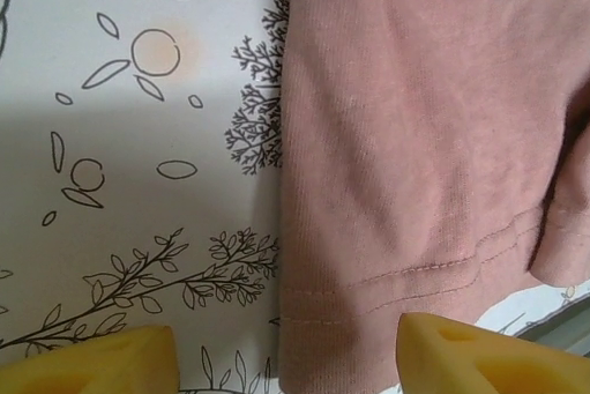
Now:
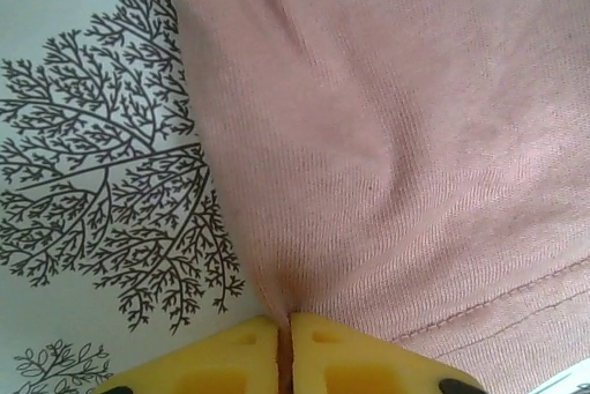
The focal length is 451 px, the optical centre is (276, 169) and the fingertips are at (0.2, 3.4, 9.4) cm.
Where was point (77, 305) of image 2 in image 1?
[269, 199]
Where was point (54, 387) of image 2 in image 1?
[232, 273]
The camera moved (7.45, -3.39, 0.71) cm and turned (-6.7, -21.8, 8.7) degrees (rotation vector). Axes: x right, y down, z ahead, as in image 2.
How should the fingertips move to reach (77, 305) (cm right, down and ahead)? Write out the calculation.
Same point in image 1: (269, 199)
Lens distortion: small
With the camera's turn undone = (269, 199) rotated by (6.7, 21.8, -8.7) degrees = (449, 133)
Shift in x = 449 - 77 = 372 px
Pixels from centre = 449 - 276 = 173 px
Depth = (focal length · move right - pixels from centre · move ahead) / shift = (451 · 7.45 - 173 · 0.71) / 372 = (3359.95 - 122.83) / 372 = 3237.12 / 372 = 8.7 cm
Right of the camera = (x - centre x) · depth / focal length = (77 - 276) · 8.7 / 451 = -3.8 cm
Down from the camera = (y - centre y) · depth / focal length = (305 - 169) · 8.7 / 451 = 2.6 cm
Offset = (right, down, depth) - fingertips = (-3.8, 2.6, 8.7) - (0.2, 3.4, 9.4) = (-4.0, -0.8, -0.7) cm
Between the fingers? maybe
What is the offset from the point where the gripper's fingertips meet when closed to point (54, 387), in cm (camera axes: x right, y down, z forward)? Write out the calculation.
Same point in image 1: (232, 273)
Lens distortion: small
With the camera's turn undone = (232, 273) rotated by (6.7, 21.8, -8.7) degrees = (419, 214)
Shift in x = 419 - 54 = 365 px
Pixels from centre = 419 - 276 = 143 px
Depth = (focal length · move right - pixels from centre · move ahead) / shift = (451 · 7.45 - 143 · 0.71) / 365 = (3359.95 - 101.53) / 365 = 3258.42 / 365 = 8.9 cm
Right of the camera = (x - centre x) · depth / focal length = (54 - 276) · 8.9 / 451 = -4.4 cm
Down from the camera = (y - centre y) · depth / focal length = (387 - 169) · 8.9 / 451 = 4.3 cm
Offset = (right, down, depth) - fingertips = (-4.4, 4.3, 8.9) - (0.2, 3.4, 9.4) = (-4.6, 0.9, -0.5) cm
Between the fingers? maybe
